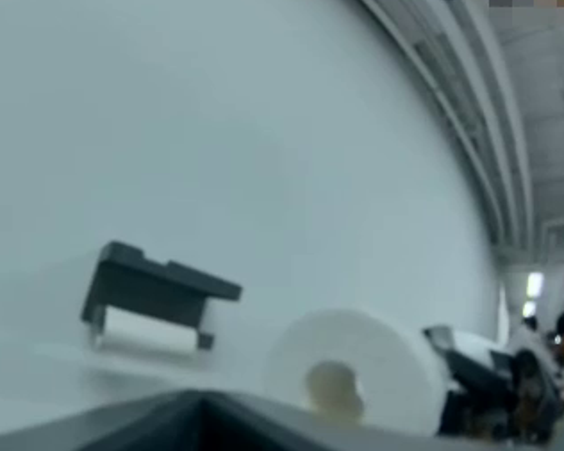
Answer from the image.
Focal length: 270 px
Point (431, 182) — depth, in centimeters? about 130.5 cm
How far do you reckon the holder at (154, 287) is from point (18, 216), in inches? about 8.0 in
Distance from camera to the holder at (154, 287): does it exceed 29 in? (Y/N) N
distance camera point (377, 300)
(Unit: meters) about 0.754 m
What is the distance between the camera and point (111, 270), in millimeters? about 288 mm
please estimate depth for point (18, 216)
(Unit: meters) about 0.225 m
